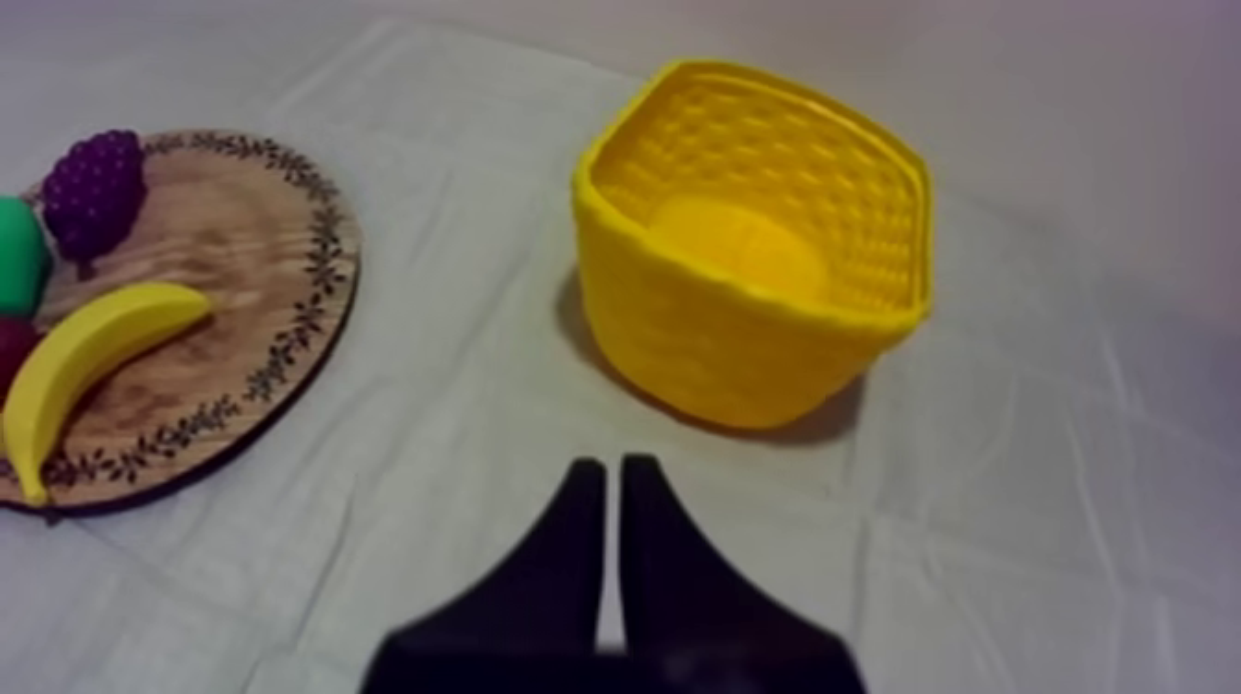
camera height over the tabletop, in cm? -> 30.3 cm.
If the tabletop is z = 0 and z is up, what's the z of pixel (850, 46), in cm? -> 8.8 cm.
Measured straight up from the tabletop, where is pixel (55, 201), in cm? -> 4.5 cm.
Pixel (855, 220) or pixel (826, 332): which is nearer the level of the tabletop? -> Pixel (855, 220).
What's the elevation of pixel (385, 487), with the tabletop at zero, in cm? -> 0.0 cm.
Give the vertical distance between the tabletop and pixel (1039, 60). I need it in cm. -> 14.9 cm.
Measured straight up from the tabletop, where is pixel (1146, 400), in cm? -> 0.0 cm.
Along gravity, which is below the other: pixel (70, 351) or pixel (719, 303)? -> Pixel (70, 351).
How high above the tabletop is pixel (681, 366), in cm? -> 4.4 cm.
